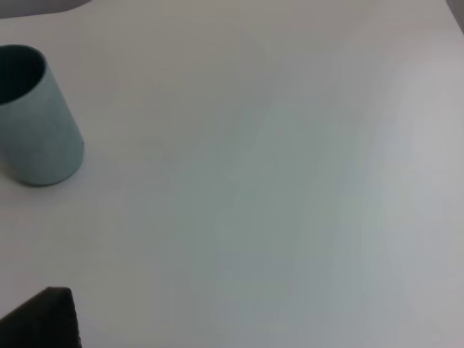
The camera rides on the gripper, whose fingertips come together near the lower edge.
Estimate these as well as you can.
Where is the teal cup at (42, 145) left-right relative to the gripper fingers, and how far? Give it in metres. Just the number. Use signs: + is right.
-0.179
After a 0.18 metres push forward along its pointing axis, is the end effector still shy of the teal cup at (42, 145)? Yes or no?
yes
